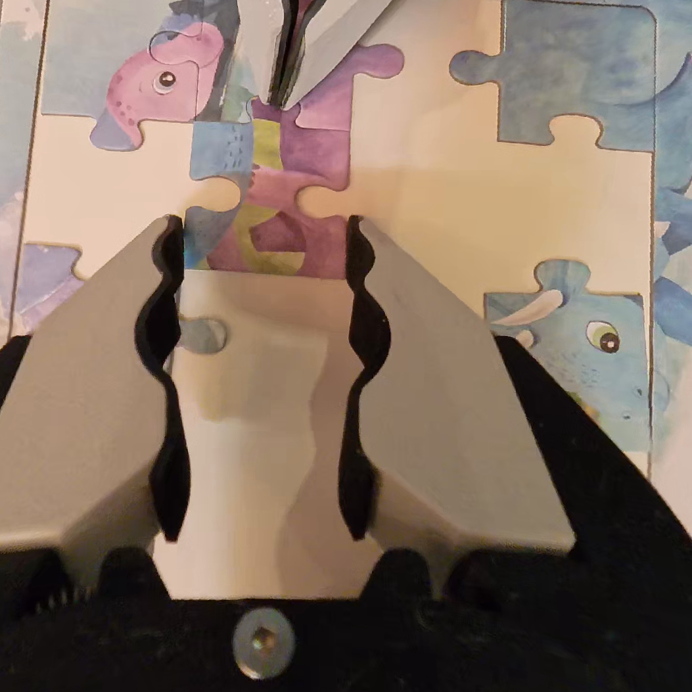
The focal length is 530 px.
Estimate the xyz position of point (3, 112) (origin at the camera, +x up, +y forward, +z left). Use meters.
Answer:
(0.072, 0.139, 0.104)

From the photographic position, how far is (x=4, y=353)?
8.3 centimetres

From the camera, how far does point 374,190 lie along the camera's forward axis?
0.515ft

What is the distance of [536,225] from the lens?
0.165m

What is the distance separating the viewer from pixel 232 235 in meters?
0.151

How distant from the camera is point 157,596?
0.192 feet

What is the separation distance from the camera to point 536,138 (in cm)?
16.3

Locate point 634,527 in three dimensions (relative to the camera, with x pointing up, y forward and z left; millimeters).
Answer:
(-21, 74, -34)

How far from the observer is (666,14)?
16.8 cm

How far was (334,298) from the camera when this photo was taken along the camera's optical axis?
0.157 meters

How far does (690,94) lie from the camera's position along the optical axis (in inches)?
6.69

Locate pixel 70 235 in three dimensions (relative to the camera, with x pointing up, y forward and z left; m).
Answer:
(0.034, 0.144, 0.083)
